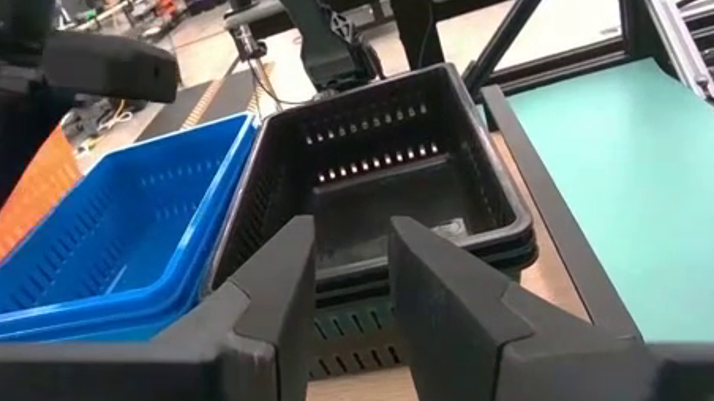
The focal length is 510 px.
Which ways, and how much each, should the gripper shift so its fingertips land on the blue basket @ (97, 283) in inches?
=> 5.4 inches left, 4.9 inches down and 6.4 inches forward, gripper frame.
